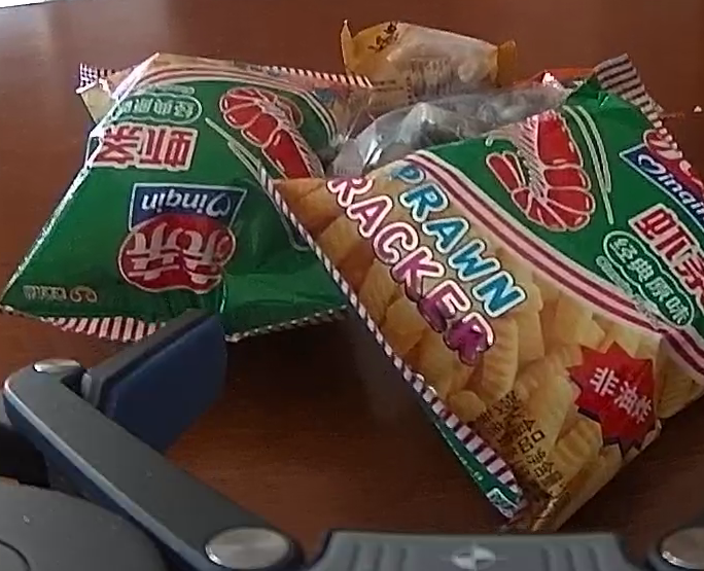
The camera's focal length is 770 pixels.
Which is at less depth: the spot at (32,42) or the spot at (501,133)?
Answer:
the spot at (501,133)
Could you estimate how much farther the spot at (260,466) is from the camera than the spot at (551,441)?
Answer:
4.0 cm
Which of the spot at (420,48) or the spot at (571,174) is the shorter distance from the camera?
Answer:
the spot at (571,174)
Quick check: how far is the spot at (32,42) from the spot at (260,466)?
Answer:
43.5 cm
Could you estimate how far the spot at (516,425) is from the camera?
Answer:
18.3 cm
